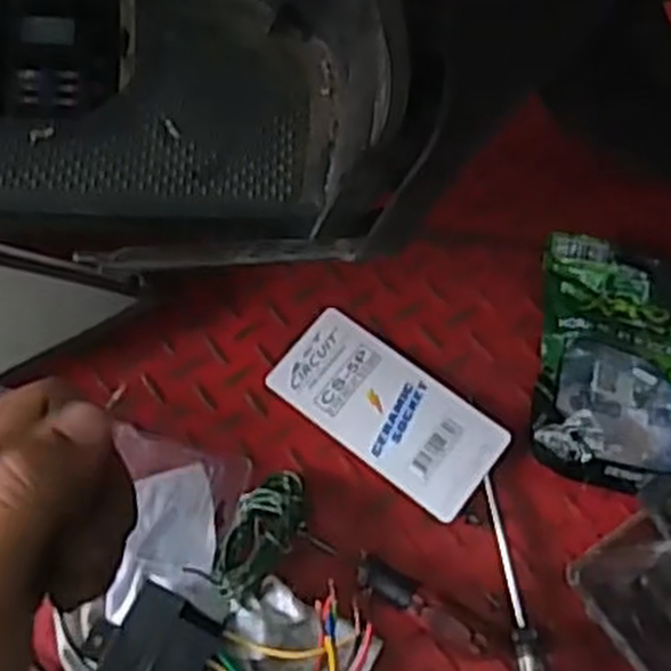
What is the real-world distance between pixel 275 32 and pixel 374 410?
0.276 metres

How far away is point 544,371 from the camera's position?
1.930ft

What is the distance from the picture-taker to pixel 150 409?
591 millimetres

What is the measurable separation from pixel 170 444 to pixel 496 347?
220 mm

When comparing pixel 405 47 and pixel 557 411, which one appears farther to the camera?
pixel 557 411

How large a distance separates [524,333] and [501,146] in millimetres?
135

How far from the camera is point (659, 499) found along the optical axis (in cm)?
46.1

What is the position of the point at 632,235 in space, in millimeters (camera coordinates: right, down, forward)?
(210, -71, 648)

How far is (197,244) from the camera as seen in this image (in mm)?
356

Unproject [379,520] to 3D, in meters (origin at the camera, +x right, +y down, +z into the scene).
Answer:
(0.027, 0.112, 0.566)

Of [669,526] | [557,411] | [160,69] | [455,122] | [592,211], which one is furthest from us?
[592,211]

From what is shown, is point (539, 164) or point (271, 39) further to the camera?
point (539, 164)

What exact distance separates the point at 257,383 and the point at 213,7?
278 millimetres

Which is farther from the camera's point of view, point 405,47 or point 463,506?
point 463,506

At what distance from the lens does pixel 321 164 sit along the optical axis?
363 mm

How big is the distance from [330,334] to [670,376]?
8.74 inches

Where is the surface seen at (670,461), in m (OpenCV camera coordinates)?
(0.208, 0.078, 0.579)

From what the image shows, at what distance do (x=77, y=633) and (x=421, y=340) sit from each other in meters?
0.274

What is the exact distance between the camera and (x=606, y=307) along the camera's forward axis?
0.604 m

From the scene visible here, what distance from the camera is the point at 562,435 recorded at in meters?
0.570

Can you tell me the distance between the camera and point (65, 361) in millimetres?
591

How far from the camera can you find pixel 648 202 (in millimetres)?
646

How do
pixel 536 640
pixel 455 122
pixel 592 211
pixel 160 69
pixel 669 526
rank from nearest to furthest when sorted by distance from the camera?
pixel 455 122 < pixel 160 69 < pixel 669 526 < pixel 536 640 < pixel 592 211
